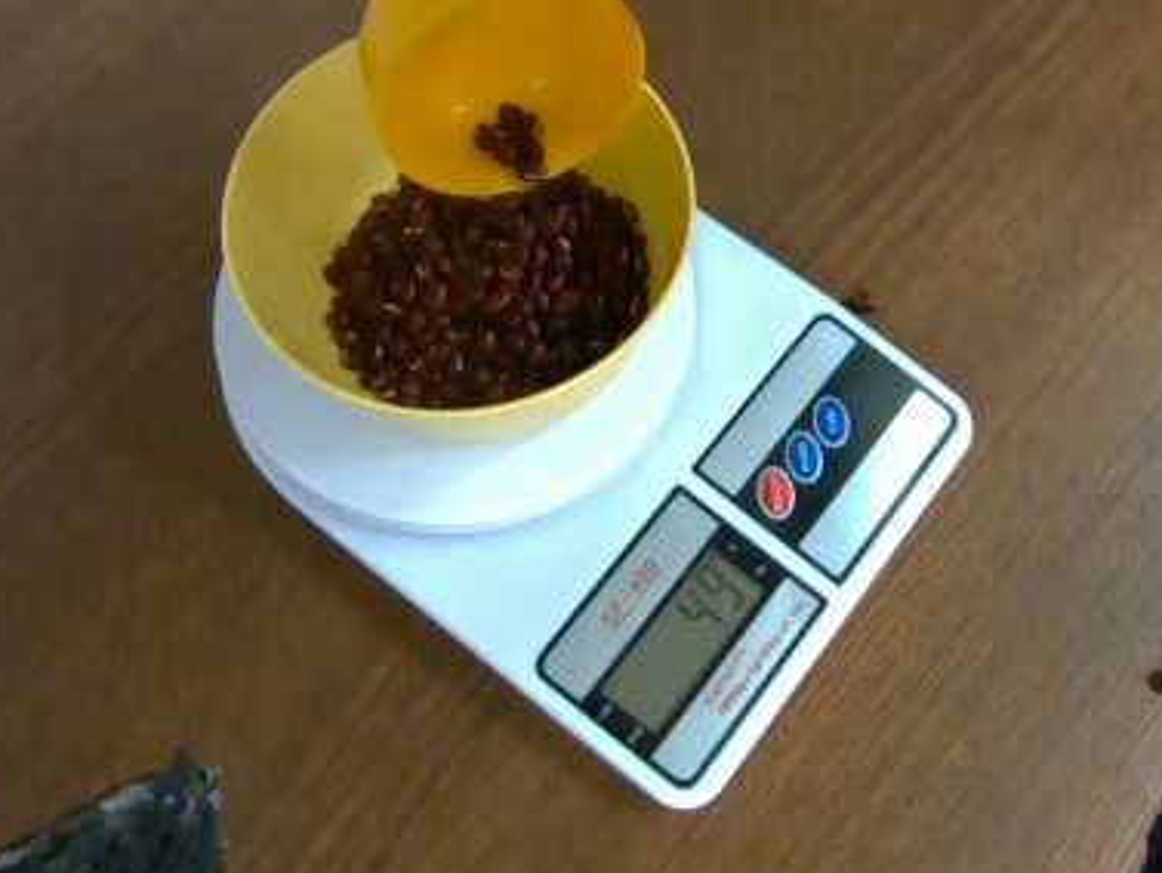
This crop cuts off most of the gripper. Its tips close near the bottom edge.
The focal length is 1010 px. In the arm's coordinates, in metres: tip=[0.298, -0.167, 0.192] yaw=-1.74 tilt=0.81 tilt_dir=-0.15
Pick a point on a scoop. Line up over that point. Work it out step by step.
Scoop: at (503, 53)
Going straight down, the gripper lands at: (702, 844)
Error right in the image: about -0.044 m
Error up in the image: about 0.163 m
Image right, in the arm's axes = (cos(yaw), sin(yaw)) = (cos(-1.74), sin(-1.74)) = (-0.168, -0.986)
Image up, in the arm's axes = (-sin(yaw), cos(yaw)) = (0.986, -0.168)
Move = error right * image right + error up * image up = -0.044 * (-0.168, -0.986) + 0.163 * (0.986, -0.168) = (0.168, 0.016) m
Goal = tip + move = (0.298, -0.167) + (0.168, 0.016) = (0.466, -0.151) m
Distance to move = sqrt(0.168^2 + 0.016^2) = 0.169 m
Lined up already (within 0.02 m)? 0.169 >= 0.02, so no
